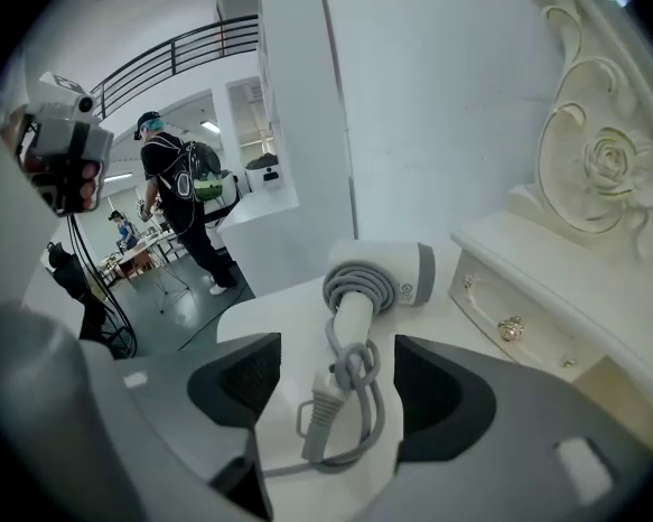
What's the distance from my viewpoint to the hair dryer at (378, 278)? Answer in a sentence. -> As far as I can tell, the hair dryer at (378, 278) is 15.9 centimeters from the camera.
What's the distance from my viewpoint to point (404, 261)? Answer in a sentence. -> As far as I can tell, point (404, 261) is 15.7 centimeters from the camera.
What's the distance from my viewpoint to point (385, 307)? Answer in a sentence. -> As far as I can tell, point (385, 307) is 16.6 centimeters from the camera.
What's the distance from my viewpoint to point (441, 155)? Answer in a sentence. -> As far as I can tell, point (441, 155) is 27.1 centimeters from the camera.
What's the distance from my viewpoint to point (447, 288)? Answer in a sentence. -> As far as I can tell, point (447, 288) is 19.1 centimeters from the camera.
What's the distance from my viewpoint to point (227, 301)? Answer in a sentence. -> As far as I can tell, point (227, 301) is 152.4 centimeters from the camera.
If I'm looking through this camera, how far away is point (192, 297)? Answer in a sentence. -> From the viewpoint of this photo, point (192, 297) is 168.6 centimeters away.
